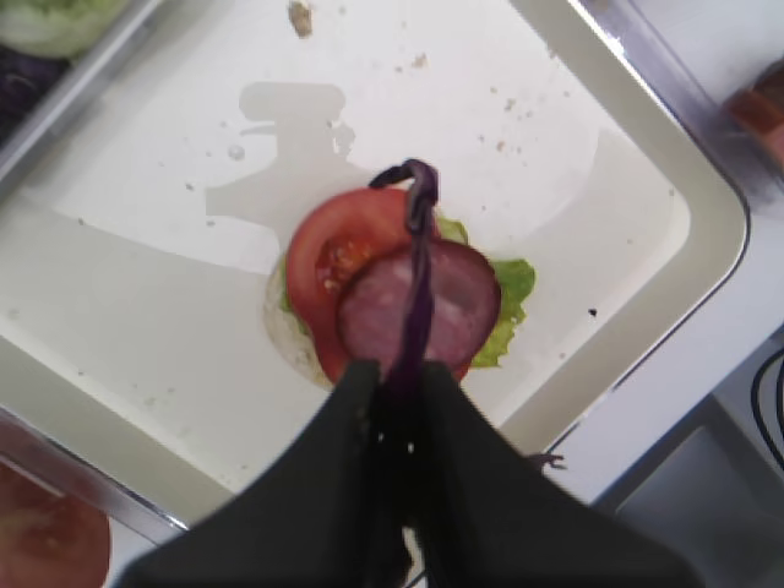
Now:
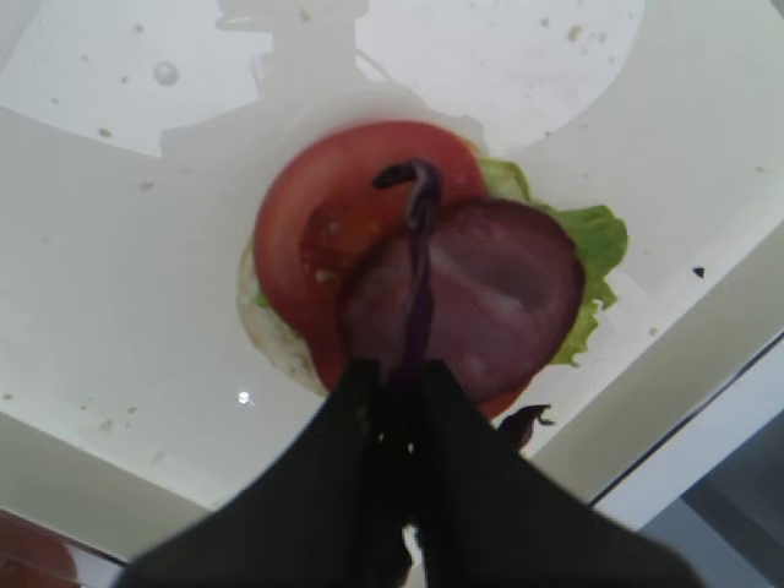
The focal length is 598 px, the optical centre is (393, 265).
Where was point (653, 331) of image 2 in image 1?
[562, 355]
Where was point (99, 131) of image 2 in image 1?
[185, 185]
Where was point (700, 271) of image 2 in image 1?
[593, 312]
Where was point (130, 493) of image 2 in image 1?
[160, 459]
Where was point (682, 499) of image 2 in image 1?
hidden
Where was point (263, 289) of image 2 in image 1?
[288, 291]
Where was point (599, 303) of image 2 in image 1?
[515, 320]
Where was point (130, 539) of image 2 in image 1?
[158, 492]
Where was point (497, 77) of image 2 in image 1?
[451, 168]
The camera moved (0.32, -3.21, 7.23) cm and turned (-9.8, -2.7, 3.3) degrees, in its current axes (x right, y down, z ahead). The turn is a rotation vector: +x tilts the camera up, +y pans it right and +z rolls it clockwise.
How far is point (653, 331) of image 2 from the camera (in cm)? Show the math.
Match in image 1: (562, 355)
Lens distortion: small
Without the rotation = (562, 355) rotated by (9.8, 2.7, -3.3) degrees = (593, 242)
Shift in y = 242 - 331 = -89 px
Pixels from centre = 242 - 265 = -23 px
Depth = (focal length × move down - pixels from centre × move ahead) / shift = (598 × (-3.21) - (-23) × 7.23) / (-89) = (-1919.58 - (-166.29)) / (-89) = -1753.29 / (-89) = 19.7 cm
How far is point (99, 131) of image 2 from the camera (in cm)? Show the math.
Match in image 1: (185, 185)
Lens distortion: small
Without the rotation = (185, 185) rotated by (9.8, 2.7, -3.3) degrees = (202, 91)
Shift in x = 202 - 99 = 103 px
Pixels from centre = 202 - 393 = -191 px
Depth = (focal length × move right - pixels from centre × move ahead) / shift = (598 × 0.32 - (-191) × 7.23) / 103 = (191.36 - (-1380.93)) / 103 = 1572.29 / 103 = 15.3 cm
